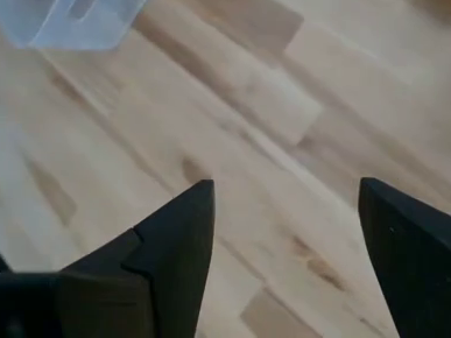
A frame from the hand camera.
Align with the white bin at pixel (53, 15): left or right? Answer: left
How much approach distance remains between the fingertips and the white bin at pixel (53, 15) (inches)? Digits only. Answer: 7.4
